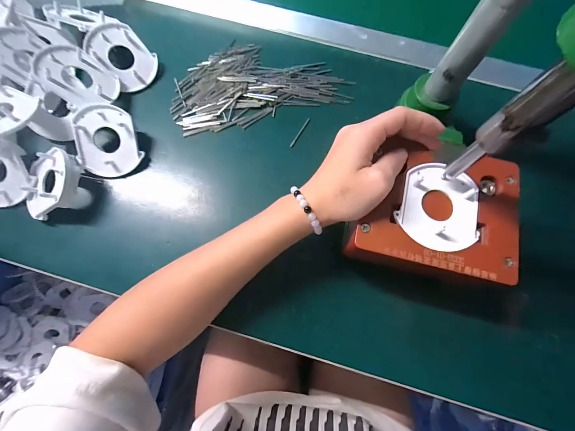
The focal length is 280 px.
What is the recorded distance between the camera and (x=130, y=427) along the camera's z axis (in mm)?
183

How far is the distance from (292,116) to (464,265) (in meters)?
0.223

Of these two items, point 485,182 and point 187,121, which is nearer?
point 485,182

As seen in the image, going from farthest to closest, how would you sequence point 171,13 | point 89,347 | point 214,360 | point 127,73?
point 214,360, point 171,13, point 127,73, point 89,347

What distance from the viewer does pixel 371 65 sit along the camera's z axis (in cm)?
34.0

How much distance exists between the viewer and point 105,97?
0.296 meters

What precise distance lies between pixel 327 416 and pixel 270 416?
0.070m

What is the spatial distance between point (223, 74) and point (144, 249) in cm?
21.7

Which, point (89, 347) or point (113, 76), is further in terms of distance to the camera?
point (113, 76)

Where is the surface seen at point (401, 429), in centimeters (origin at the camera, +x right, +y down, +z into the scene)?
(15.1, 28.5, 37.0)

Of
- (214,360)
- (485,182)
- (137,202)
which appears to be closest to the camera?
(485,182)

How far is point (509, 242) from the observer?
207mm

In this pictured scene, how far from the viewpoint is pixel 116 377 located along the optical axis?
185 millimetres

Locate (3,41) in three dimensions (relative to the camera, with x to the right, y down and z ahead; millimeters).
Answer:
(-291, -179, 286)

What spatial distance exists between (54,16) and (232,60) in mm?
194

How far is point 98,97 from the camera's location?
0.298 metres

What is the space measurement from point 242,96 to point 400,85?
18.9 cm

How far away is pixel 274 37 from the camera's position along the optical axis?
34.7cm

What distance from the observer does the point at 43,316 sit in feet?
1.937

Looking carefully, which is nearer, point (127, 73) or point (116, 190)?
point (116, 190)

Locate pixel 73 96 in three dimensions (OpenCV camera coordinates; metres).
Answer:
(-0.219, -0.122, 0.285)

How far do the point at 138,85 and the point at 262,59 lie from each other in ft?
0.489

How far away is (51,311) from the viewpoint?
608mm
